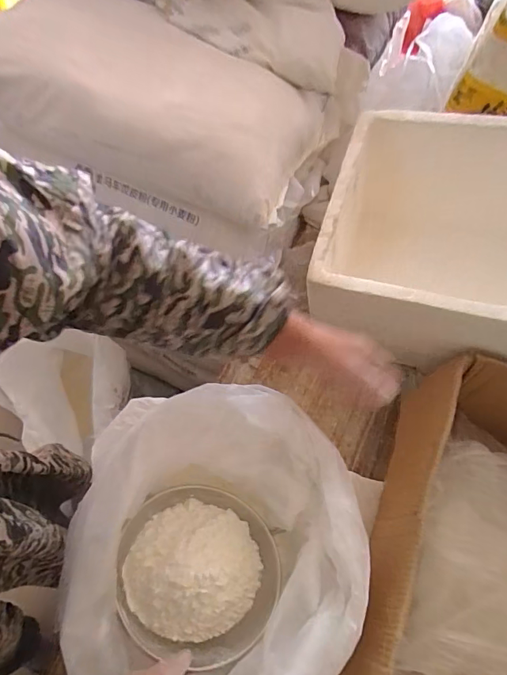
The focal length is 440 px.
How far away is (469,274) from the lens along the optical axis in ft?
3.027

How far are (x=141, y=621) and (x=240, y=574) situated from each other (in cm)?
13.6

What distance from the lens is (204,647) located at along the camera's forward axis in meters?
0.497

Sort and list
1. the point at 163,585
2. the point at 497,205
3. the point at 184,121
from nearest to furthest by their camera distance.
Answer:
the point at 163,585
the point at 184,121
the point at 497,205

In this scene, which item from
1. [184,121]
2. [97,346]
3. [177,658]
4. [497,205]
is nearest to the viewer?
[177,658]

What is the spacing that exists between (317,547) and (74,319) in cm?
39.9

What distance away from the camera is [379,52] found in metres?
0.945

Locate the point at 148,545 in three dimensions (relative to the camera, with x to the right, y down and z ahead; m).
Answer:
(-0.139, 0.272, 0.534)

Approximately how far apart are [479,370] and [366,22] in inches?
26.69

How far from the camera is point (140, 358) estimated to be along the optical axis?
4.552 ft

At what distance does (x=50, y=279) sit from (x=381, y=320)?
1.674 ft

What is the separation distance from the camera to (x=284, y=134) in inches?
29.65

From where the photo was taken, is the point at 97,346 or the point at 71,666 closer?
the point at 71,666

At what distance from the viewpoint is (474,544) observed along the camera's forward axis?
0.590m

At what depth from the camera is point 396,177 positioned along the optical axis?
0.816m

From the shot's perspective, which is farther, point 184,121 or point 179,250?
point 184,121

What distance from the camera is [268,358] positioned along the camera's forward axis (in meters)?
0.872

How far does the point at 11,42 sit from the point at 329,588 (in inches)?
39.13

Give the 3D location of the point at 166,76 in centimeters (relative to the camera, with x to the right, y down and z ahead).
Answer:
(-15.1, -42.5, 75.2)

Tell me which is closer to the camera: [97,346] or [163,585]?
[163,585]

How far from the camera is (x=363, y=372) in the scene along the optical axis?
1.713 ft

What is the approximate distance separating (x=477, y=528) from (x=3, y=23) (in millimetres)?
1111

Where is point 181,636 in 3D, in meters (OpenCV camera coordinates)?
(-0.091, 0.372, 0.502)
